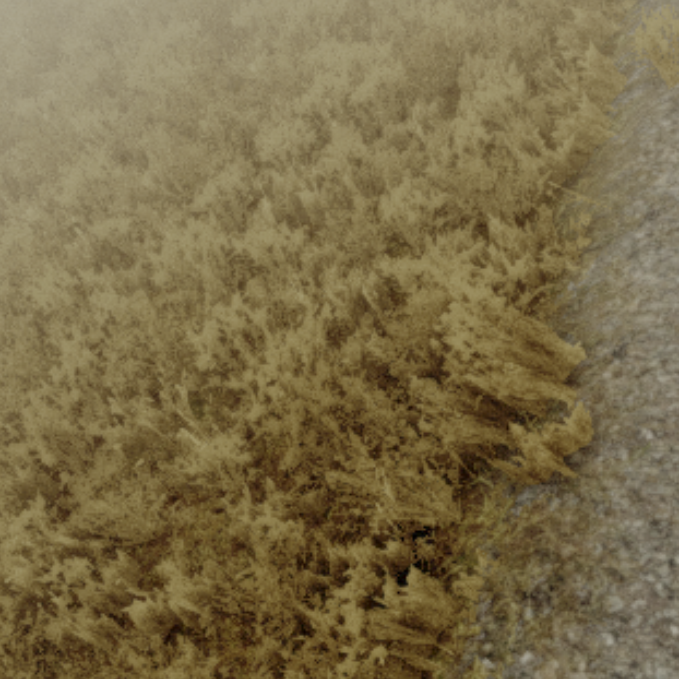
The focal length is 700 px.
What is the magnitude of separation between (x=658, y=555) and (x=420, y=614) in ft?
3.63

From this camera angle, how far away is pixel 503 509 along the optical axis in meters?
3.48

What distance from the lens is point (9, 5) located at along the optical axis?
11.6 meters

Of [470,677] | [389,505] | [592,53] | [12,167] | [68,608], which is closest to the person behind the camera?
[470,677]

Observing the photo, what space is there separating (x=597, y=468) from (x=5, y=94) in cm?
864

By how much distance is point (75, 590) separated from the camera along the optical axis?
153 inches

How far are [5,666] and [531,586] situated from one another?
2.85 meters

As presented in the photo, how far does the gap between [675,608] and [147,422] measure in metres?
3.27

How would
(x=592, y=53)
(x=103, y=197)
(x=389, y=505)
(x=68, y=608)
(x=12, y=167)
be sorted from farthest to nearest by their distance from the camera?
1. (x=12, y=167)
2. (x=103, y=197)
3. (x=592, y=53)
4. (x=68, y=608)
5. (x=389, y=505)

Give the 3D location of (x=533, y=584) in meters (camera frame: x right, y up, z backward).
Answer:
(0.86, -1.10, -2.99)

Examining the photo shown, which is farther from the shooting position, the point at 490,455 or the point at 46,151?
the point at 46,151

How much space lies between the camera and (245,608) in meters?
3.42

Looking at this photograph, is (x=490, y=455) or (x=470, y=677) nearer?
(x=470, y=677)

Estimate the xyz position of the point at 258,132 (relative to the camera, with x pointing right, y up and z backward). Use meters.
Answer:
(-0.74, 1.77, -6.68)

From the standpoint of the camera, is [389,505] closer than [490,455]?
Yes

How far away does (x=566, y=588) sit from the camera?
2886 mm

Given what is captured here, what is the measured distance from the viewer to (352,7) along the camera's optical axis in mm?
7493

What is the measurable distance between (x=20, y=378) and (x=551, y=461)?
3.97 m

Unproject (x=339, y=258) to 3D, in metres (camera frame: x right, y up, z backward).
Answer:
(-0.01, 0.51, -5.03)

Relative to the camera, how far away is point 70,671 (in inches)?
142

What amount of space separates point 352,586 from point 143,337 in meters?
2.39

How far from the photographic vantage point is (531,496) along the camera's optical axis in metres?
3.35

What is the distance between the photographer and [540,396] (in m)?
3.52
